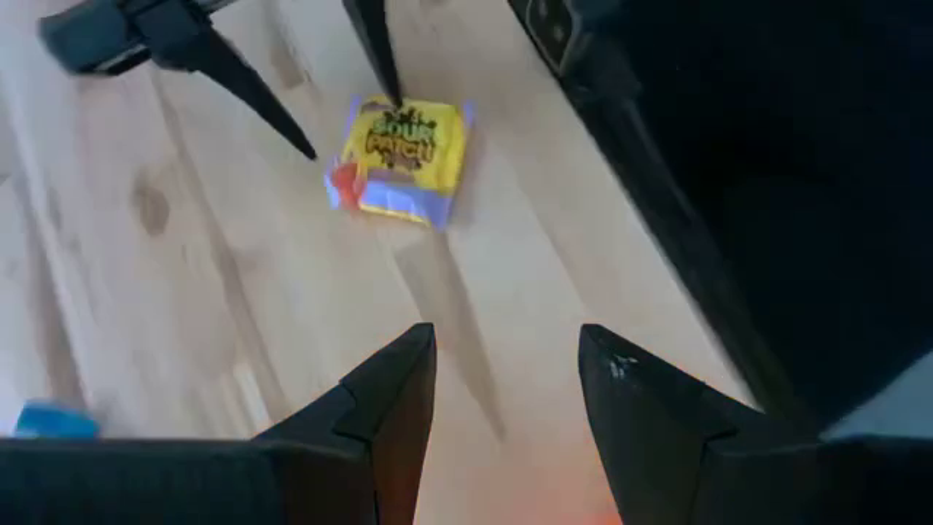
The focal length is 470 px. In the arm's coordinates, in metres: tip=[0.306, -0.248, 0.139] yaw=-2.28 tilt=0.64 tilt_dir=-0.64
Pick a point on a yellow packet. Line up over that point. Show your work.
Yellow packet: at (394, 175)
Spot straight below the gripper: (503, 381)
Offset right in the picture ≈ -0.058 m
Offset up in the picture ≈ 0.109 m
Picture right, in the arm's axes = (cos(yaw), sin(yaw)) = (cos(-2.28), sin(-2.28)) = (-0.651, -0.759)
Picture up, in the arm's axes = (-sin(yaw), cos(yaw)) = (0.759, -0.651)
Move = offset right × picture right + offset up × picture up = -0.058 × (-0.651, -0.759) + 0.109 × (0.759, -0.651) = (0.120, -0.027) m
New position = tip + move = (0.306, -0.248) + (0.120, -0.027) = (0.426, -0.275) m
Distance to move = √(0.120² + (-0.027)²) = 0.123 m
Lined up already (within 0.02 m)? 0.123 ≥ 0.02, so no
